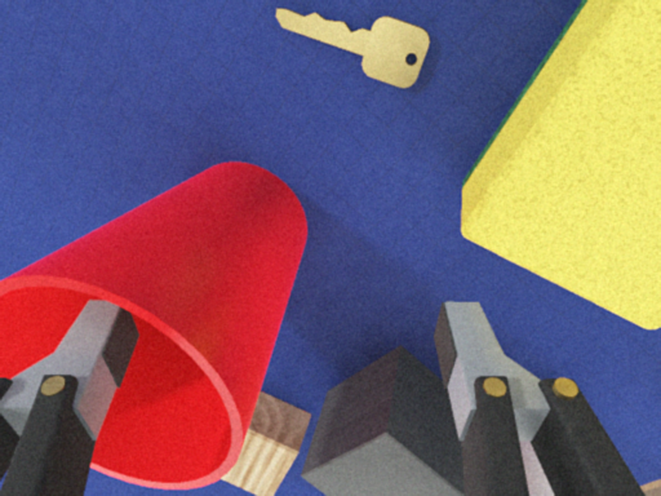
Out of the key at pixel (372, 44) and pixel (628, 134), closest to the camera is pixel (628, 134).
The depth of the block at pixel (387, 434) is 18.5 centimeters.
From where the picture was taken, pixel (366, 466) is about 19.9 centimeters away.
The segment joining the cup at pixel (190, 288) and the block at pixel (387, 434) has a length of 10.7 centimeters.
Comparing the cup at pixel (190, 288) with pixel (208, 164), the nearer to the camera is the cup at pixel (190, 288).
